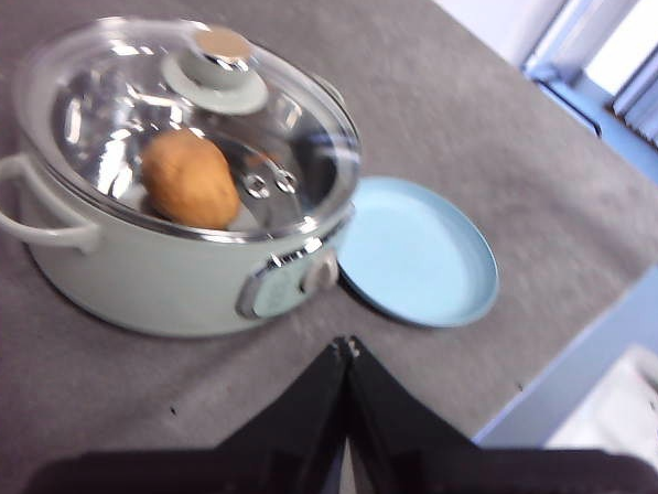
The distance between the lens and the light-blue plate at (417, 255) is 547mm.
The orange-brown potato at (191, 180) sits 374mm from the camera.
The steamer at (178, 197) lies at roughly 376mm from the camera.
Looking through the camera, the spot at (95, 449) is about 334mm away.
